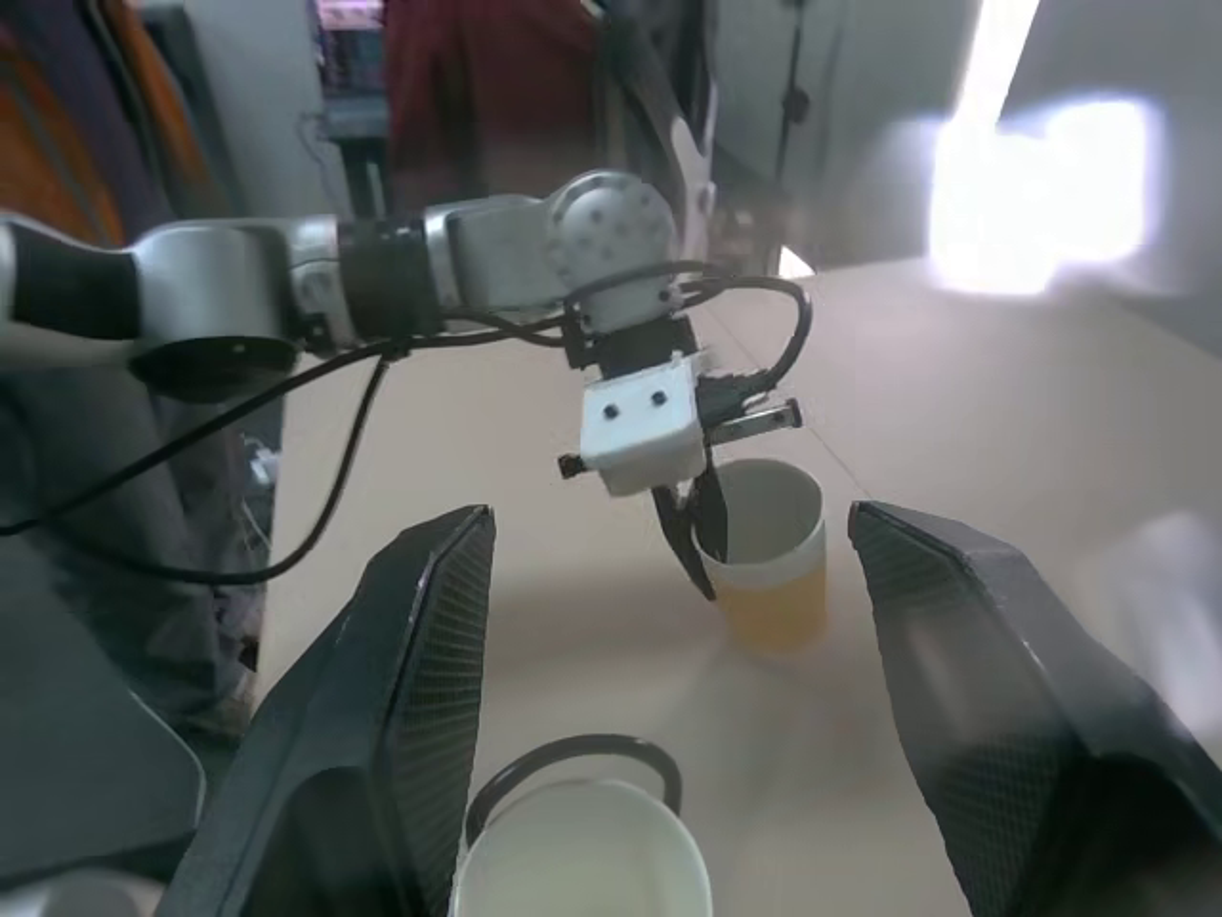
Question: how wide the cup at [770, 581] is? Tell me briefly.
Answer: The width of the cup at [770, 581] is 59 millimetres.

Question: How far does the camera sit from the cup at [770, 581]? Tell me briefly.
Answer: The scene depth at the cup at [770, 581] is 360 millimetres.

